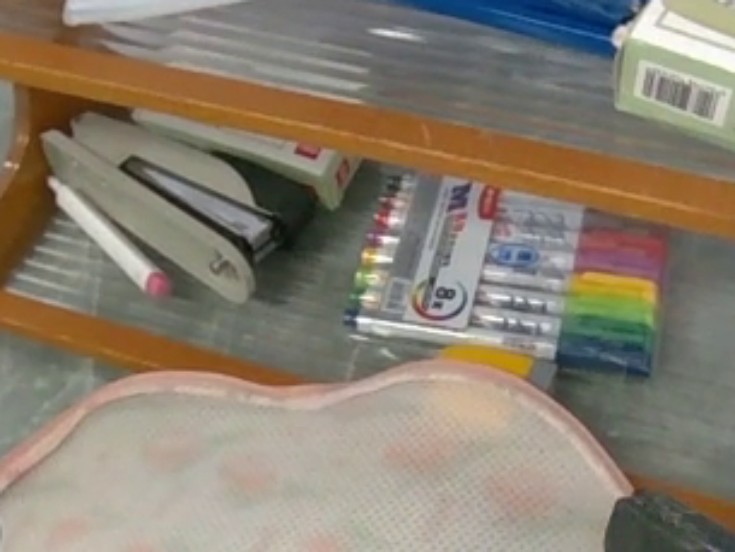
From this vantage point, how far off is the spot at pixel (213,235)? Close to 50.1cm.
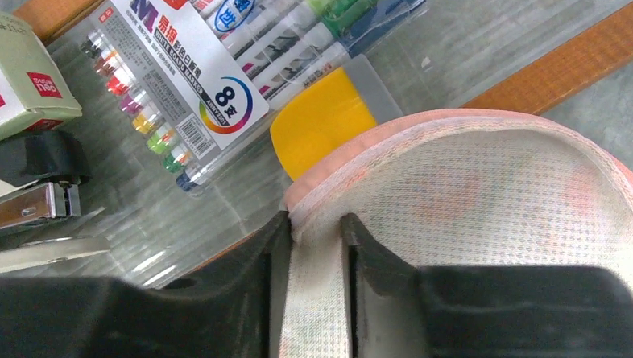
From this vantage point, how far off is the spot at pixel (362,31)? Close to 15.0cm.
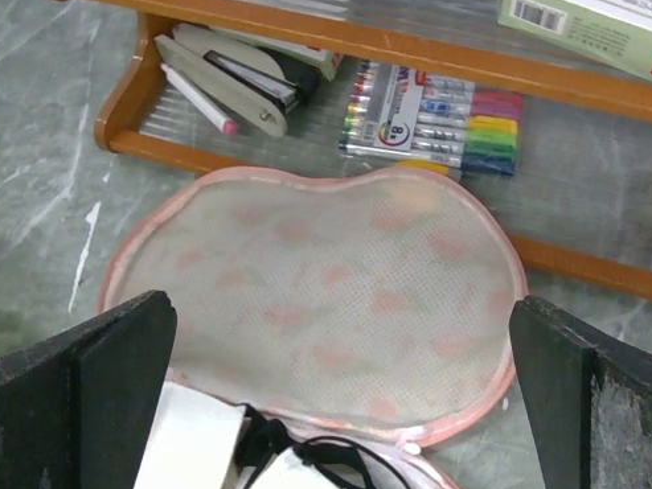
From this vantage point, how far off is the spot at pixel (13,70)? Close to 59.0cm.
